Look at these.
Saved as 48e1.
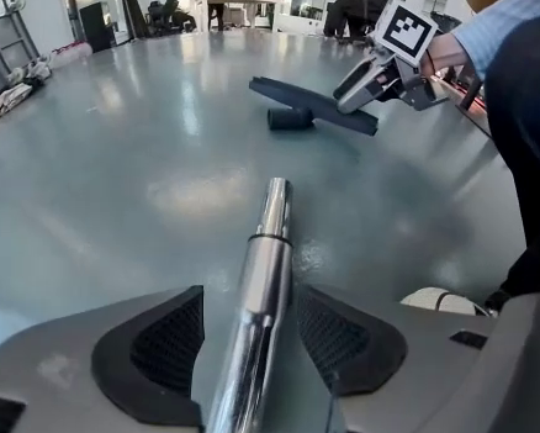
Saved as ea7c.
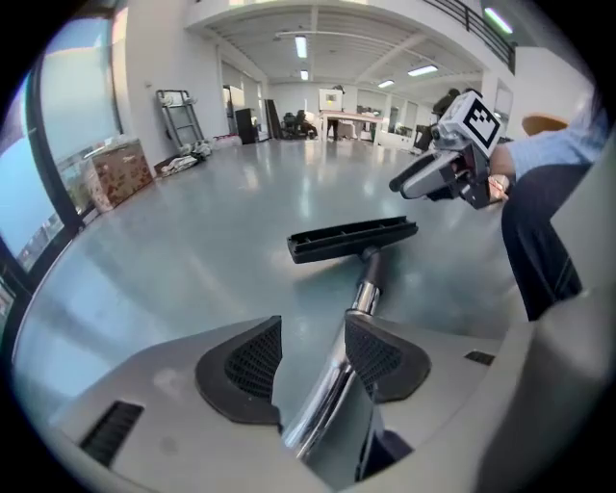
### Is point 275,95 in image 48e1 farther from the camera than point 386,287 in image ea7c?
Yes

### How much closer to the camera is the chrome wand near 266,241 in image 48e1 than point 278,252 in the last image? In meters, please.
0.137 meters

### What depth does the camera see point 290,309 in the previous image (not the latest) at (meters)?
Approximately 0.162 meters

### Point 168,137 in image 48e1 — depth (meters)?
Approximately 0.262 meters

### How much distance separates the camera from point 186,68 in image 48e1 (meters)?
Approximately 0.489 meters

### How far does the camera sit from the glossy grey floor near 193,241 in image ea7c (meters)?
Approximately 0.310 meters

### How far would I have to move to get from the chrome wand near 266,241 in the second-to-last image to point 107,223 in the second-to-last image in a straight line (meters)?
Approximately 0.180 meters

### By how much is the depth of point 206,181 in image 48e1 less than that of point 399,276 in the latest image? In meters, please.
0.037 meters

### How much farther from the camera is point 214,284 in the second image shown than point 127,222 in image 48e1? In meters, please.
0.058 meters

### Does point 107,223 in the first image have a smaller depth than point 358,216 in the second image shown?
Yes

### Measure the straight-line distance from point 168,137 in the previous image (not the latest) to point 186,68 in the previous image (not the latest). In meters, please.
Approximately 0.458 meters

